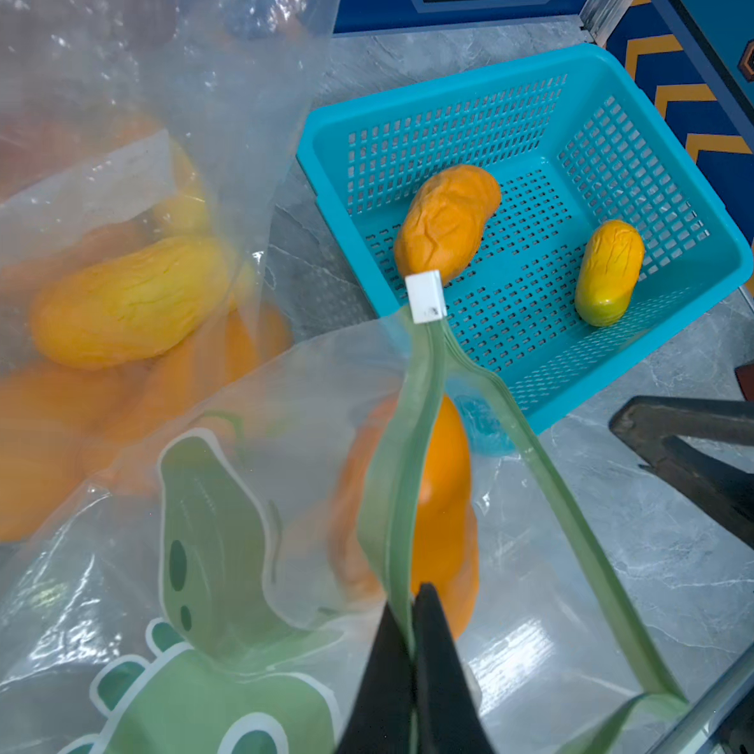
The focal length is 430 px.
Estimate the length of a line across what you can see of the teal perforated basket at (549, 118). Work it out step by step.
Real size ≈ 26.5 cm
Edge pixels: (425, 82), (628, 368)
Size in the image = √((628 - 425)² + (368 - 82)²) = 351 px
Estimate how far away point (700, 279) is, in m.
0.411
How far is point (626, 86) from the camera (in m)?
0.424
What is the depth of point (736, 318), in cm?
52.4
